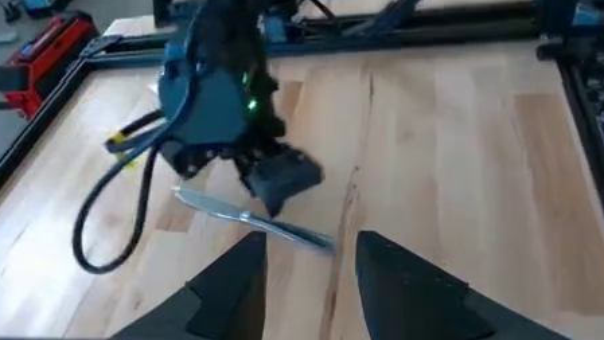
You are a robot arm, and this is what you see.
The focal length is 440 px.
Tell me the distance between the camera and pixel <275, 170>. Approx. 35.7 centimeters.
What is the depth value of pixel <355, 172>? Approx. 50.3 centimeters.
what is distance between pixel <175, 47> and pixel <355, 172> Approx. 27.8 centimeters.
Estimate depth: pixel <201, 167>. Approx. 37.5 centimeters.
When you look at this picture and think about how far things are from the camera, which would you say is nearer, pixel <532, 19> or pixel <160, 266>? Pixel <160, 266>.
Which is nearer to the camera, would you say: pixel <175, 47> or pixel <22, 213>? Pixel <175, 47>.
Pixel <532, 19> and pixel <275, 170>: distance? Approx. 46.5 centimeters.
